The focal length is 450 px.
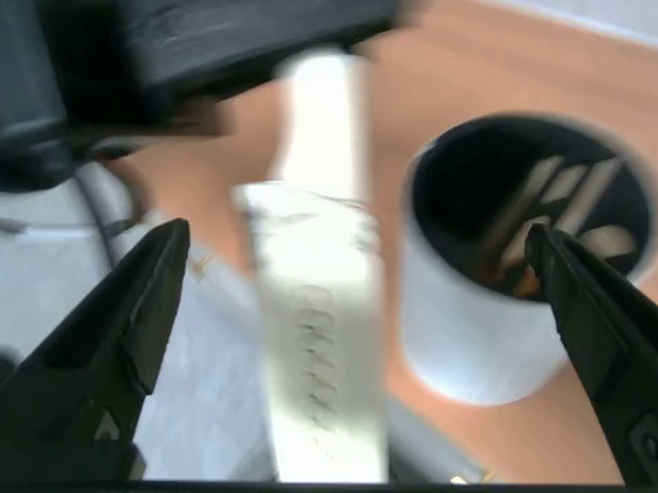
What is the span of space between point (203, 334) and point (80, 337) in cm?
142.7

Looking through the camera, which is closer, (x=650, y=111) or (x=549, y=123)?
(x=549, y=123)

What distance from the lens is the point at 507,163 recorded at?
0.986ft

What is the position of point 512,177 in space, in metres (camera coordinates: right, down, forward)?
(0.120, -0.046, 0.294)

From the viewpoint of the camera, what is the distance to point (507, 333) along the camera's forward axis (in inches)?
10.46

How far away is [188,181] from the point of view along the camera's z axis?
632mm

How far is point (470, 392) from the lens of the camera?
37.3 cm

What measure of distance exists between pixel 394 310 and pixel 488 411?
0.123 m

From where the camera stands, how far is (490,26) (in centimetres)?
72.7

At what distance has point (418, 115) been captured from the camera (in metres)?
0.632

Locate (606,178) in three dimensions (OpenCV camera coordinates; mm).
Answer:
(171, -42, 276)

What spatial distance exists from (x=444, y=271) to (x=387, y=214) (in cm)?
28.4

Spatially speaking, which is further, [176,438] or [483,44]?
[176,438]

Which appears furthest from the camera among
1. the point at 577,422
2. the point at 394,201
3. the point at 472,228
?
the point at 394,201

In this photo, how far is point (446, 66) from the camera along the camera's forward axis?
0.685 metres

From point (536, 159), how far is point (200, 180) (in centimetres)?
46.1

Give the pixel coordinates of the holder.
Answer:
(474, 334)

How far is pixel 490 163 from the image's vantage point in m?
0.304
